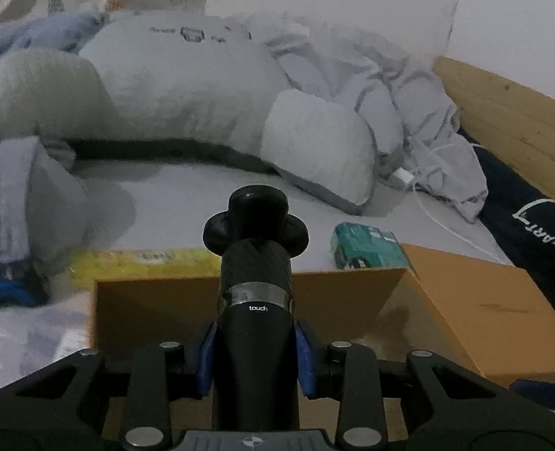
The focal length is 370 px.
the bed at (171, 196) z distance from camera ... 0.597 meters
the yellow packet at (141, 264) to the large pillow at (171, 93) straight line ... 0.351 meters
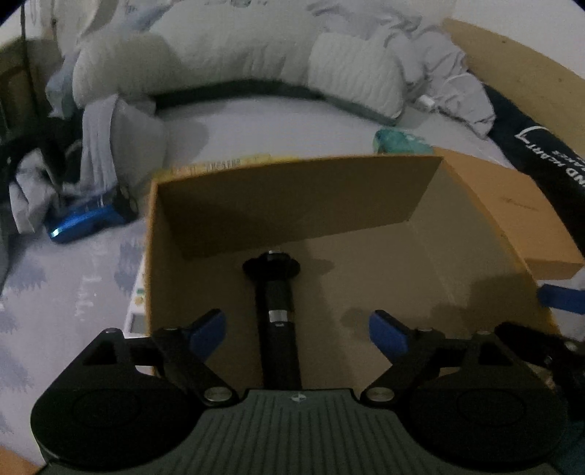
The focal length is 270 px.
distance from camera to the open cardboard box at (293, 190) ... 0.243 meters
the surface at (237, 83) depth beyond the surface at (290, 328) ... 0.312 meters
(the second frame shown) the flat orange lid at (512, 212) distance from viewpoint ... 0.342 meters
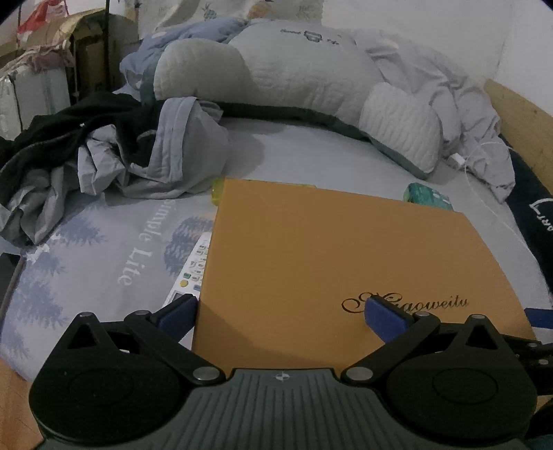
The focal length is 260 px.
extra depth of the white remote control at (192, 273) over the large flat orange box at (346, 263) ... 0.124 meters
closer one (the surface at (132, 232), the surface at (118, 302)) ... The surface at (118, 302)
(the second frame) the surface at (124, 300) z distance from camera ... 0.240 meters
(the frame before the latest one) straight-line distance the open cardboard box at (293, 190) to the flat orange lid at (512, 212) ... 0.362 meters
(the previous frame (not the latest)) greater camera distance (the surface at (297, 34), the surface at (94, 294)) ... The surface at (297, 34)
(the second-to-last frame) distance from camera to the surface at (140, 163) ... 0.332 meters
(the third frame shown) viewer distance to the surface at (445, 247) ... 0.205 meters
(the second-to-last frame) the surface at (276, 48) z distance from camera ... 0.477 meters
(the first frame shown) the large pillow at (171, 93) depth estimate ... 0.606 meters
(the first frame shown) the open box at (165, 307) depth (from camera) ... 0.274 meters
